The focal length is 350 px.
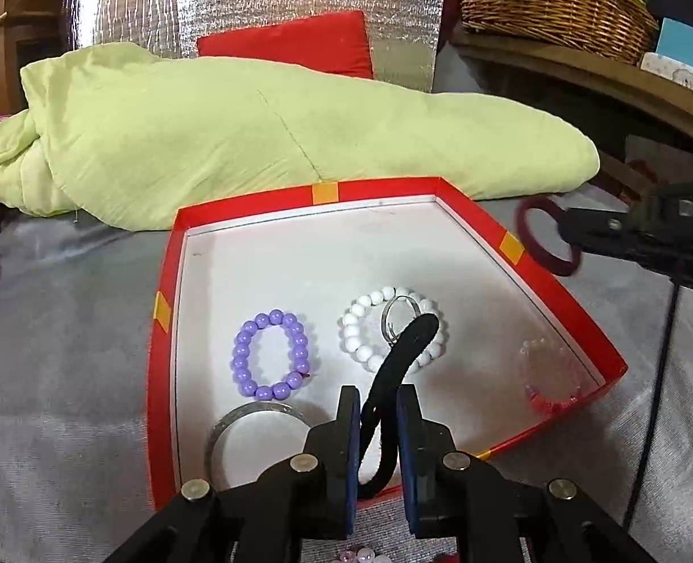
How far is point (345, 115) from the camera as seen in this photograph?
0.329m

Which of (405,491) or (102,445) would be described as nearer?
(405,491)

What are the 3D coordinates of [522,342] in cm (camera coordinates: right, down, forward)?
(11.7, 3.9, 20.8)

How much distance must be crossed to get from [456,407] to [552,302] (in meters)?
0.116

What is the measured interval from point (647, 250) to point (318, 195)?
0.275m

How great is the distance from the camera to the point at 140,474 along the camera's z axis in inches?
5.63

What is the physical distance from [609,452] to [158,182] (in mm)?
420

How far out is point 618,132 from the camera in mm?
630

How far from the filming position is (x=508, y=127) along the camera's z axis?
36.6cm

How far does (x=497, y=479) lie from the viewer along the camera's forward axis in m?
0.065

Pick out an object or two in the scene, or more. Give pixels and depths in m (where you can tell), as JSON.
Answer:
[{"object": "red box", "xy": [556, 290], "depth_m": 0.218}, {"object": "green quilt", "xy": [271, 138], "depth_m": 0.313}, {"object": "grey bedcover", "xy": [32, 370]}]

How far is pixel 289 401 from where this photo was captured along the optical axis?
178 mm

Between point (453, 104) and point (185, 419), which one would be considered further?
point (453, 104)

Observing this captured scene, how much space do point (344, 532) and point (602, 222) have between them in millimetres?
159

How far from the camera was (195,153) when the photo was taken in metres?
0.296

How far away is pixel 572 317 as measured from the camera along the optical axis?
20.4 cm

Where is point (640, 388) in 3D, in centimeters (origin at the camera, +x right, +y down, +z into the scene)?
(21.2, 7.4, 17.6)

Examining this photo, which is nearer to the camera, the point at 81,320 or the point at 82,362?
the point at 82,362
